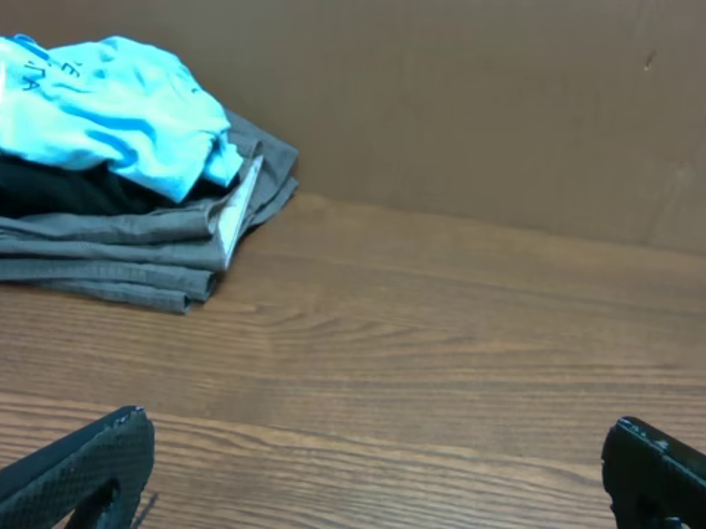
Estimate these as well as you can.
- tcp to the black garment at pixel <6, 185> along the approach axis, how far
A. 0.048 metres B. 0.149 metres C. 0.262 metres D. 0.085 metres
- C
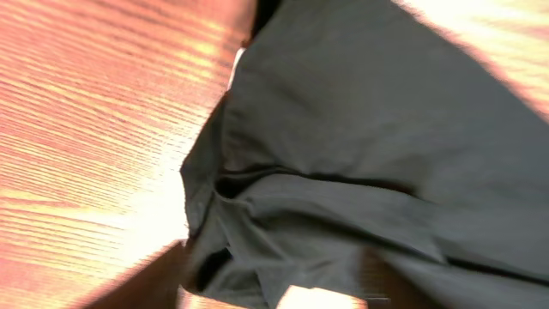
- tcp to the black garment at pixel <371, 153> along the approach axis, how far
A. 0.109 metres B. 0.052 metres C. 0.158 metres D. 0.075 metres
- A
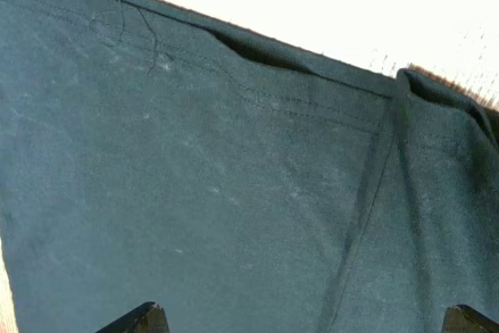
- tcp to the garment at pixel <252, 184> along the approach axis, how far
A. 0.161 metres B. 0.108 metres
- B
